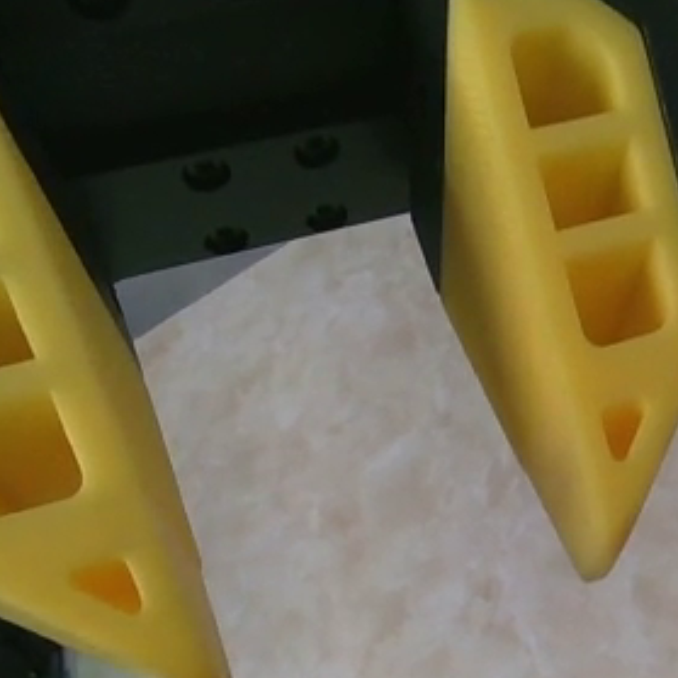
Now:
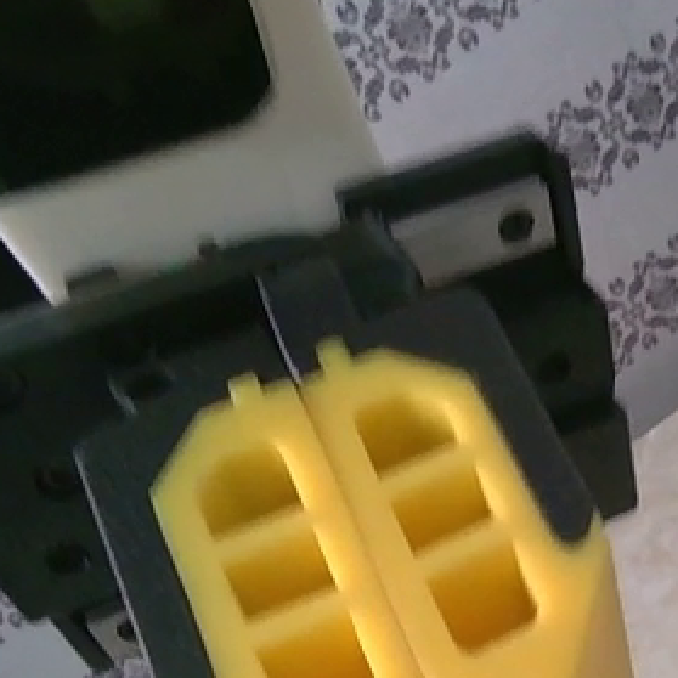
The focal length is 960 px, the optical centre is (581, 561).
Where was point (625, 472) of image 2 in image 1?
moved
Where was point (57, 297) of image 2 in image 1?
out of view
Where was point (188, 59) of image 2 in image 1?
moved
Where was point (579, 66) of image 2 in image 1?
out of view
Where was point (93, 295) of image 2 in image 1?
out of view
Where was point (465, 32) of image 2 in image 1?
out of view
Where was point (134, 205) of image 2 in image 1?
out of view
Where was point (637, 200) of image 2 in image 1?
out of view
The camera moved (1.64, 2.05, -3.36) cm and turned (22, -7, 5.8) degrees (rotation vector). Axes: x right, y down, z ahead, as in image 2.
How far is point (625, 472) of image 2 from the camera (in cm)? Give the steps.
Same point in image 1: it moved, so can't triangulate
Depth by eye ≈ 17.4 cm
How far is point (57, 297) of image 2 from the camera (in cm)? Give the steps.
Same point in image 1: out of view, so can't triangulate
Depth by eye ≈ 13.1 cm
